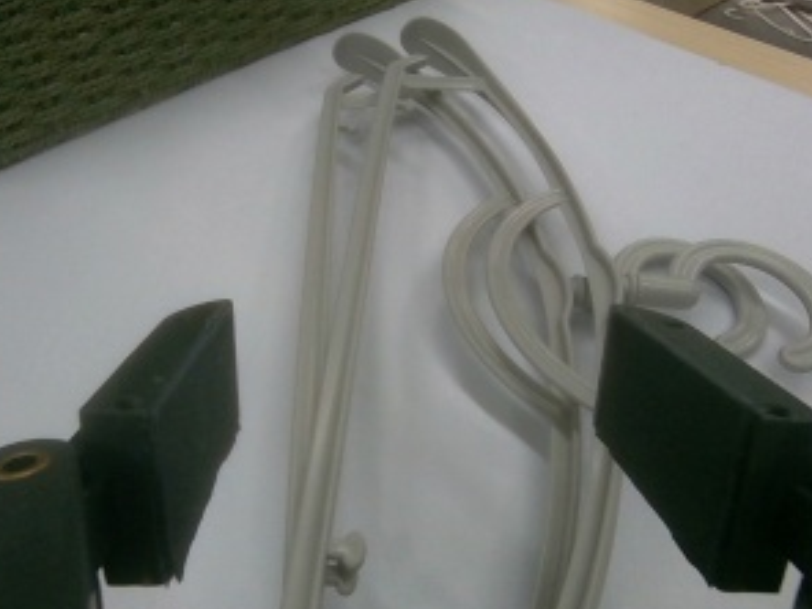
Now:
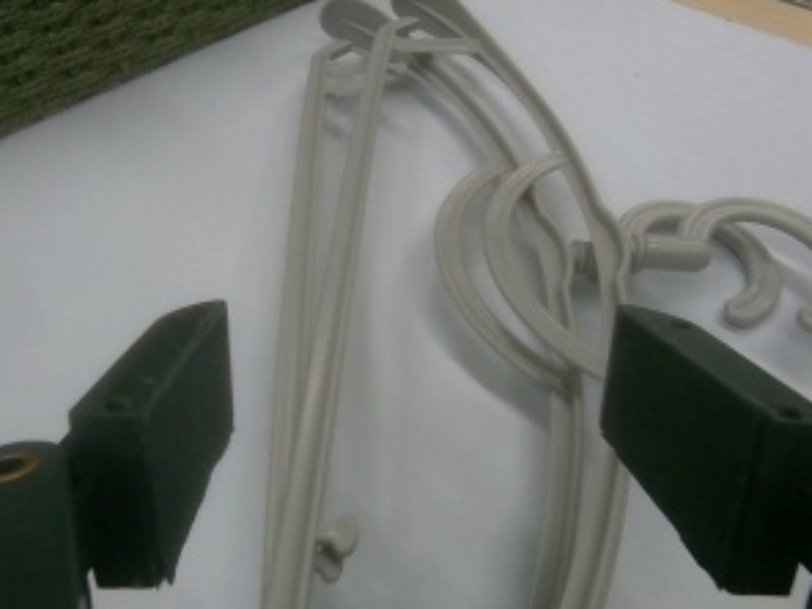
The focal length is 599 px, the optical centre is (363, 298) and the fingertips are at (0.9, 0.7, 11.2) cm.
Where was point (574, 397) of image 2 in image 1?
[572, 430]
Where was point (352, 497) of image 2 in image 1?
[361, 516]
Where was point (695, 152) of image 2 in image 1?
[688, 193]
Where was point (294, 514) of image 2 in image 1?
[307, 529]
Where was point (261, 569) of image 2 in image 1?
[276, 583]
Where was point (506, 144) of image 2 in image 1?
[509, 180]
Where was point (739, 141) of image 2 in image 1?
[729, 183]
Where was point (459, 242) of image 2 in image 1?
[465, 274]
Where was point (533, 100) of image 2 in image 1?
[534, 138]
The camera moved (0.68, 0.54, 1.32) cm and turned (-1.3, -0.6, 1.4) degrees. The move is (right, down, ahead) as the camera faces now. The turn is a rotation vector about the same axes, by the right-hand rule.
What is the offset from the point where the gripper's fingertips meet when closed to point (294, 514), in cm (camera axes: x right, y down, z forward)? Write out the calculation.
Same point in image 1: (307, 529)
Lens distortion: small
With the camera's turn undone = (307, 529) rotated by (1.3, 0.6, -1.4) degrees = (319, 515)
Disparity in x = 319 − 294 = 25 px
Pixels from centre = 319 − 363 = -44 px
Depth = (focal length × move right − pixels from centre × move ahead) ÷ disparity = (599 × 0.68 − (-44) × 1.32) ÷ 25 = (407.32 − (-58.08)) ÷ 25 = 465.4 ÷ 25 = 18.6 cm
Right of the camera = (x − centre x) × depth ÷ focal length = (294 − 363) × 18.6 ÷ 599 = -2.1 cm
Down from the camera = (y − centre y) × depth ÷ focal length = (514 − 298) × 18.6 ÷ 599 = 6.7 cm
From the fingertips = (right, down, depth) − fingertips = (-2.1, 6.7, 18.6) − (0.9, 0.7, 11.2) = (-3.0, 6.0, 7.4) cm
Would closing now pinch that exact spot? no
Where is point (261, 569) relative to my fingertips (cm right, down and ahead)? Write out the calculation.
Same point in image 1: (276, 583)
Lens distortion: small
With the camera's turn undone = (276, 583) rotated by (1.3, 0.6, -1.4) degrees = (290, 568)
Disparity in x = 290 − 261 = 29 px
Pixels from centre = 290 − 363 = -73 px
Depth = (focal length × move right − pixels from centre × move ahead) ÷ disparity = (599 × 0.68 − (-73) × 1.32) ÷ 29 = (407.32 − (-96.36)) ÷ 29 = 503.68 ÷ 29 = 17.4 cm
Right of the camera = (x − centre x) × depth ÷ focal length = (261 − 363) × 17.4 ÷ 599 = -3.0 cm
Down from the camera = (y − centre y) × depth ÷ focal length = (569 − 298) × 17.4 ÷ 599 = 7.9 cm
From the fingertips = (right, down, depth) − fingertips = (-3.0, 7.9, 17.4) − (0.9, 0.7, 11.2) = (-3.9, 7.2, 6.2) cm
Would closing now pinch that exact spot? no
